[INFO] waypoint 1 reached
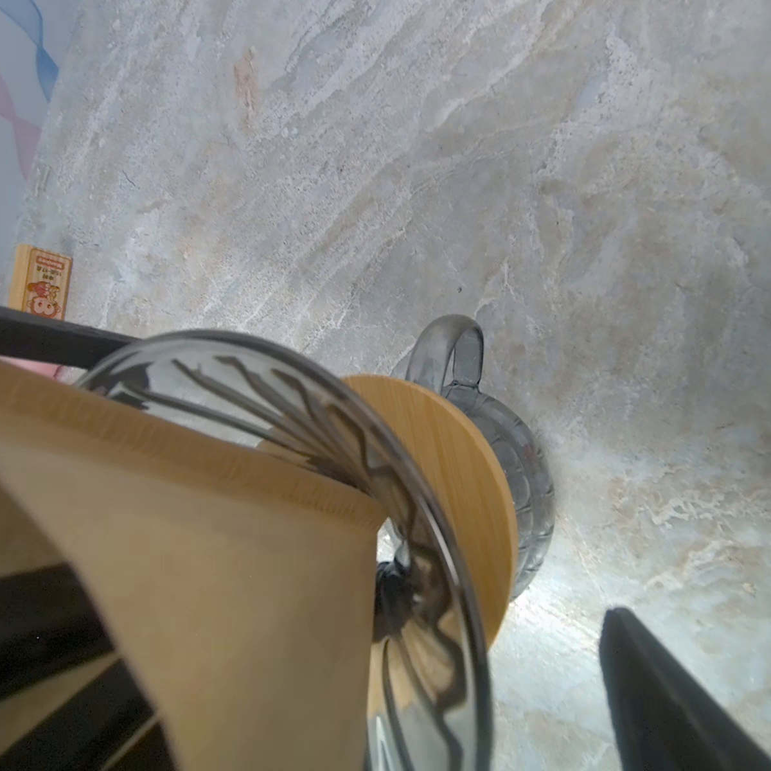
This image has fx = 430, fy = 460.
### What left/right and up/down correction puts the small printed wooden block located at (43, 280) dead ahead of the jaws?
303 millimeters left, then 6 millimeters up.

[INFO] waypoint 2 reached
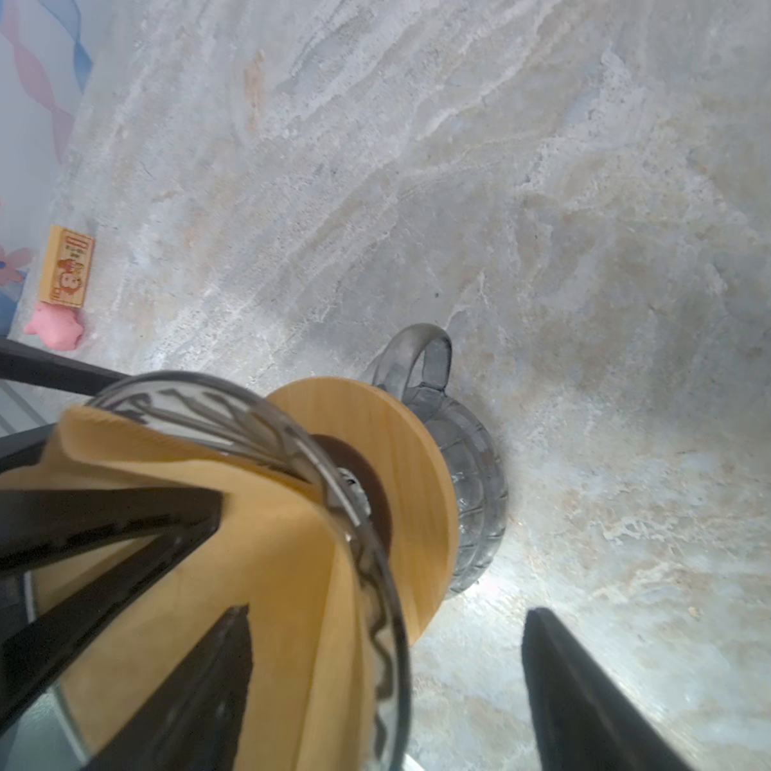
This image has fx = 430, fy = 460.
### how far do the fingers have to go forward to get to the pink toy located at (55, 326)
Approximately 293 millimeters.

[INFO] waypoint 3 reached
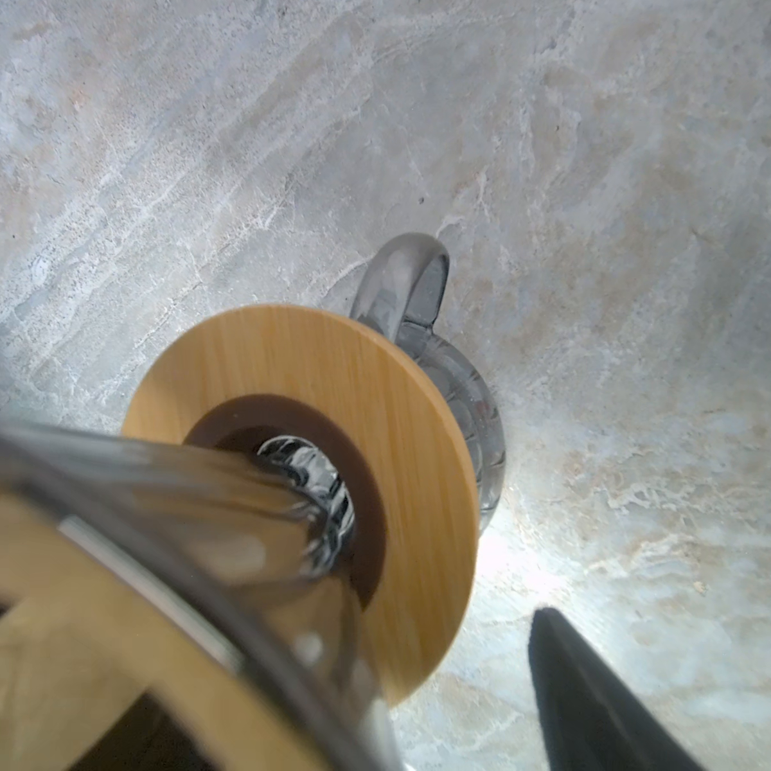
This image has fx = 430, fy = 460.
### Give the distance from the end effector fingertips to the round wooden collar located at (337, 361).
Approximately 57 millimeters.

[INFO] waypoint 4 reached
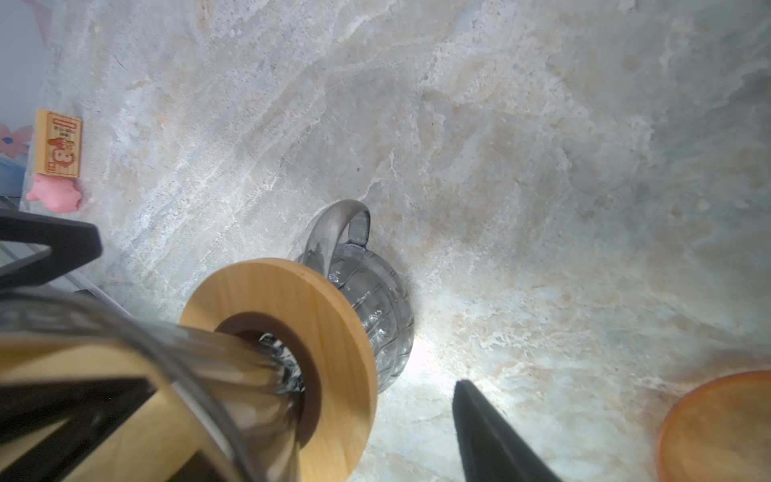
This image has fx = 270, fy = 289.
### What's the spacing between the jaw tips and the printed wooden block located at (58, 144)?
Approximately 399 millimeters.

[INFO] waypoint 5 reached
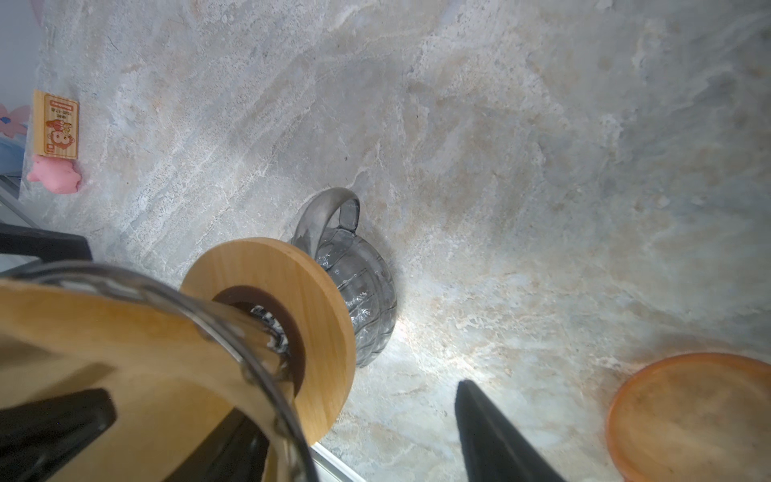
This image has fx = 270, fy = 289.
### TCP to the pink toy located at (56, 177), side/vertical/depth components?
335 millimeters left, then 13 millimeters up, then 236 millimeters forward.

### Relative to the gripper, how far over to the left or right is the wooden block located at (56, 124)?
326 millimeters left.

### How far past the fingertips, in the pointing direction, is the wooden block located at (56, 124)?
Approximately 252 millimeters.

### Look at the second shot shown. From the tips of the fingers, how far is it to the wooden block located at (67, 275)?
Approximately 415 millimeters.

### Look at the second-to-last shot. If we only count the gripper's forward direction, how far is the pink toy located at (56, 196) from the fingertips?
Approximately 219 millimeters.

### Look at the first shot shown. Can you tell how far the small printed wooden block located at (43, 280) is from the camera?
Approximately 329 millimeters.

